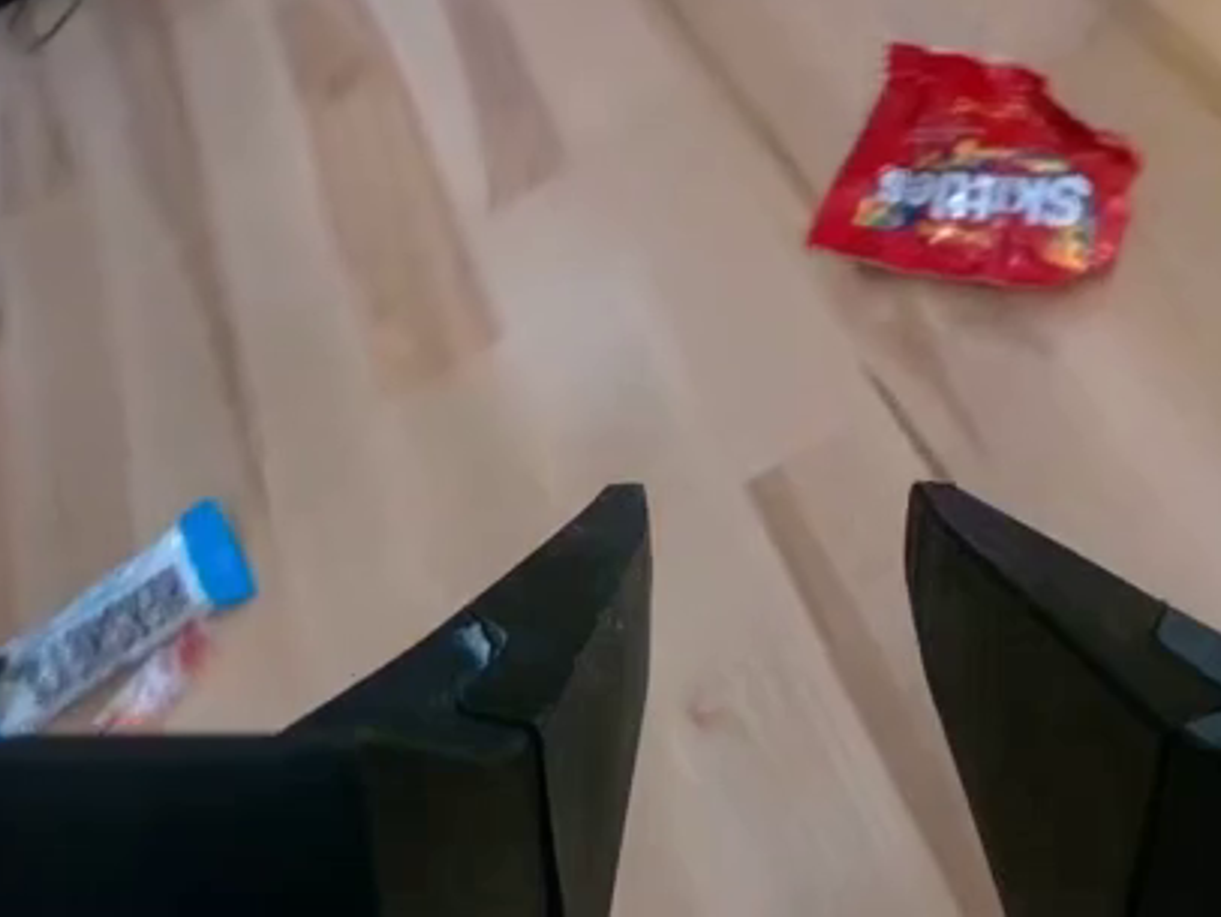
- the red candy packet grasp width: 8 cm.
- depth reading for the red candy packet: 27 cm.
